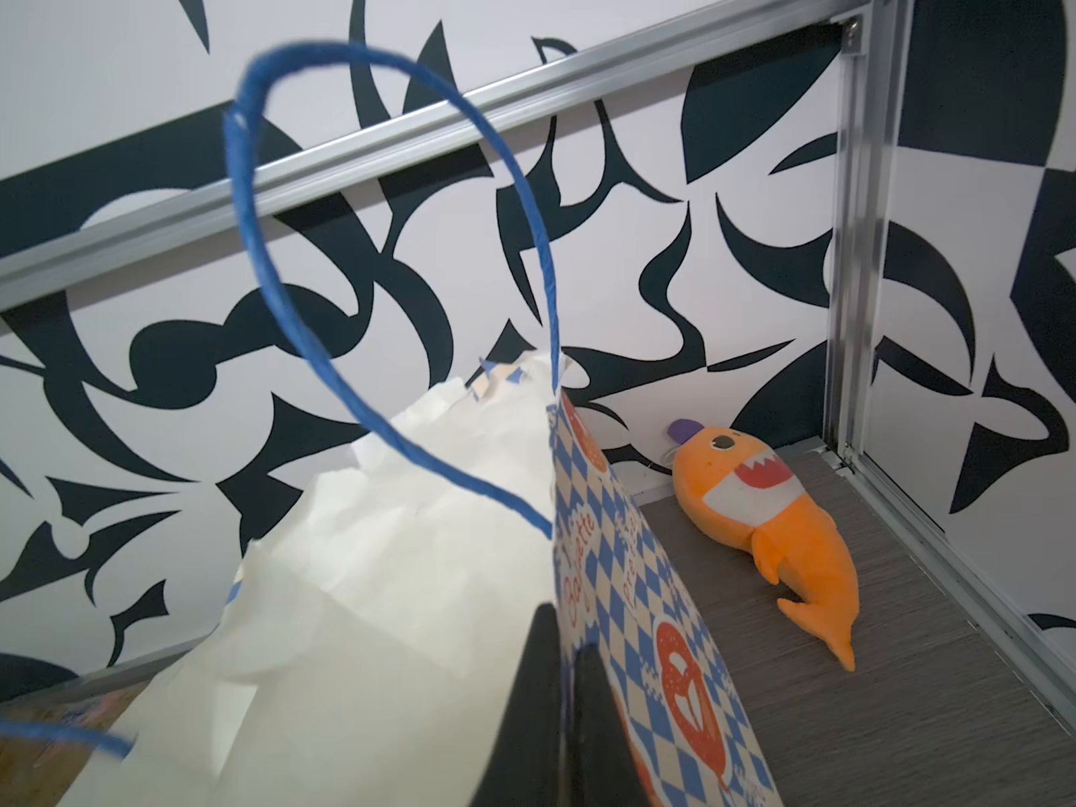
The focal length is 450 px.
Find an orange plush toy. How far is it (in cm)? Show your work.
Position in the image: (744, 500)
Edge pixels: (671, 423), (858, 613)
Size in pixels = √((858 - 671)² + (613 - 423)²) = 267 px
Actual size ≈ 25.9 cm
Distance = focal length × actual size / size in pixels = 450 × 25.9 / 267 = 43.7 cm
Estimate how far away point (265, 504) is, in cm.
51.5
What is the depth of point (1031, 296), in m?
0.32
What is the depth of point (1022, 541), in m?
0.38
